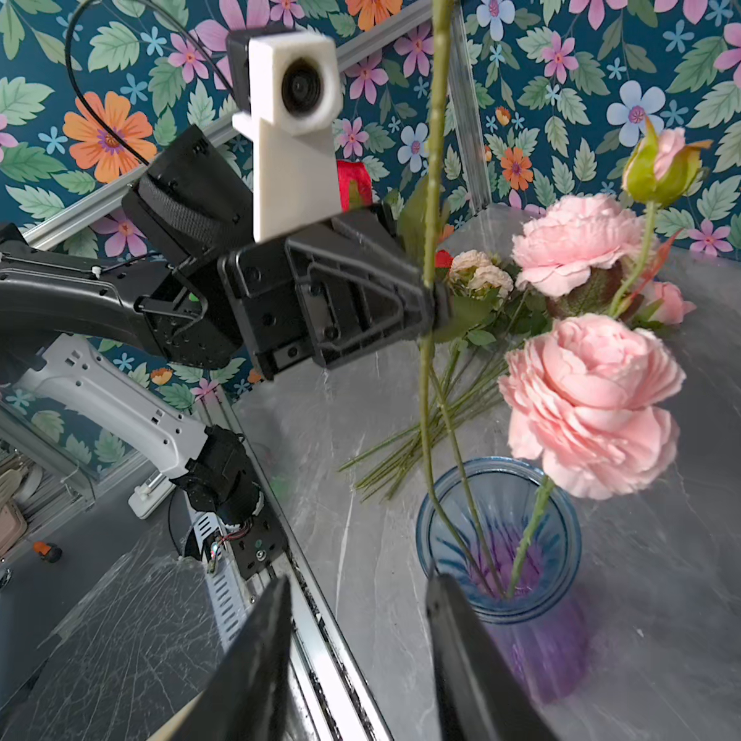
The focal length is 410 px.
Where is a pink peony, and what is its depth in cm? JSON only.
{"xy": [583, 233], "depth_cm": 20.9}
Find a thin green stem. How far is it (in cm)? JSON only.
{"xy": [542, 495], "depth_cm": 25.2}
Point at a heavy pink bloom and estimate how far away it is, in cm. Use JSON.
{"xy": [583, 384], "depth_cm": 16.7}
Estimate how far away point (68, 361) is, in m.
0.439
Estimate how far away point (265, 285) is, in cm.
19.7
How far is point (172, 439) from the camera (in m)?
0.499
